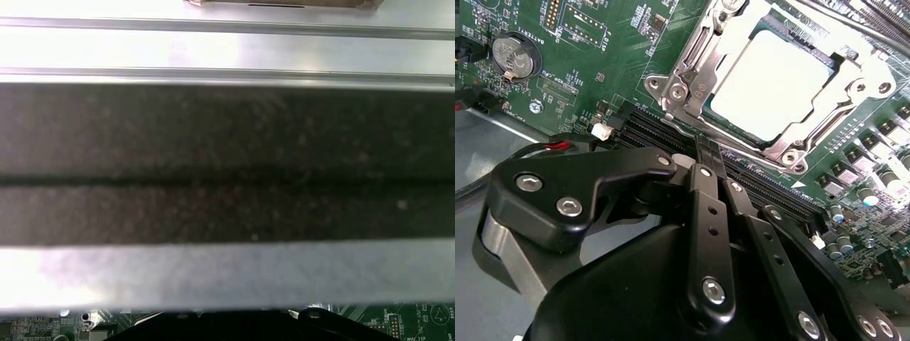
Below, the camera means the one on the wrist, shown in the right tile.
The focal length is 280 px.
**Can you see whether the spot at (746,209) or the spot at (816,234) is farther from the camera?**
the spot at (816,234)

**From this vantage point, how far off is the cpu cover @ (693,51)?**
roughly 4.9 in

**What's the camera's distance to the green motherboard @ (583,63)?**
roughly 5.5 in

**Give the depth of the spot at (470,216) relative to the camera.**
roughly 4.7 in

